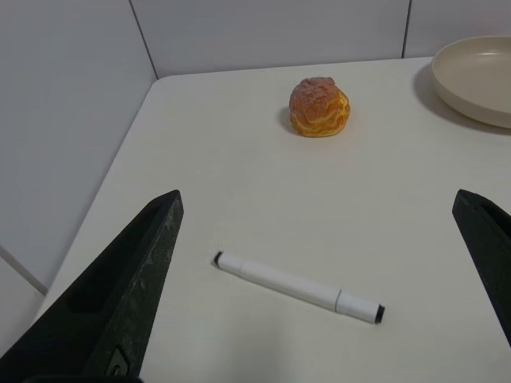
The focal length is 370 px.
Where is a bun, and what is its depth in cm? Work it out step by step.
Pixel: (319, 101)
Endpoints: (289, 107), (349, 107)
Size in pixels = 349 - 289 = 60 px
Actual size ≈ 7.2 cm
Depth = focal length × actual size / size in pixels = 370 × 7.2 / 60 = 44.4 cm
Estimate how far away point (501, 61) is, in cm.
51.7
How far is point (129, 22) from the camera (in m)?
0.53
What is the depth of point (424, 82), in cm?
51.0
